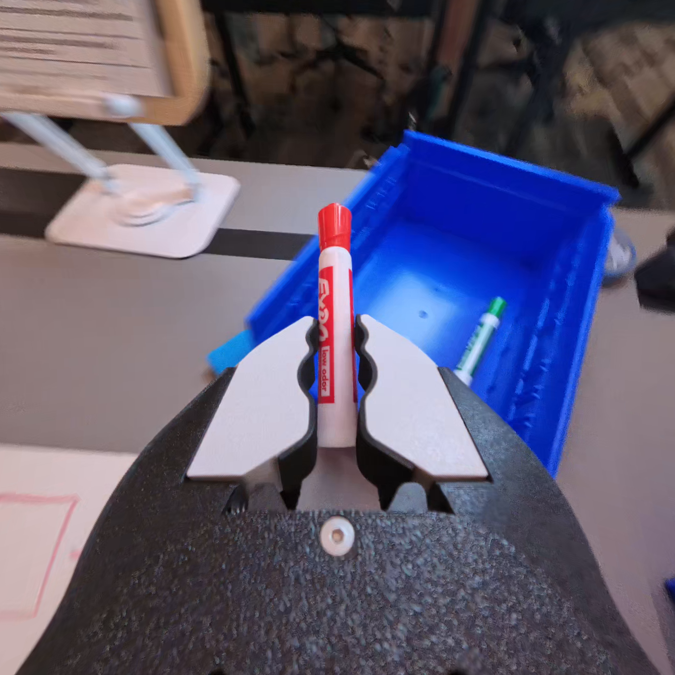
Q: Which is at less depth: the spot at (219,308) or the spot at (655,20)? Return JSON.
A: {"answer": "spot at (219,308)"}
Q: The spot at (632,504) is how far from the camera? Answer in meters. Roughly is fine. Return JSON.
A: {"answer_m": 0.24}
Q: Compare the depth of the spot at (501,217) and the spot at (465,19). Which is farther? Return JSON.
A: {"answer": "spot at (465,19)"}
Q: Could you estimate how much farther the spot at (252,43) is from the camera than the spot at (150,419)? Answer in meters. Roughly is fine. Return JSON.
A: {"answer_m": 1.55}
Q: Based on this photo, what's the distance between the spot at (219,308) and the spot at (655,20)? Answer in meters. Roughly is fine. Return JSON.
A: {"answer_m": 1.80}
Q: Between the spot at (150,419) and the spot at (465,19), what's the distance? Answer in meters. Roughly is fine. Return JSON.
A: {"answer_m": 2.22}
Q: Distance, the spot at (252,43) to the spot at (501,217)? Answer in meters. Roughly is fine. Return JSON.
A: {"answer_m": 2.42}
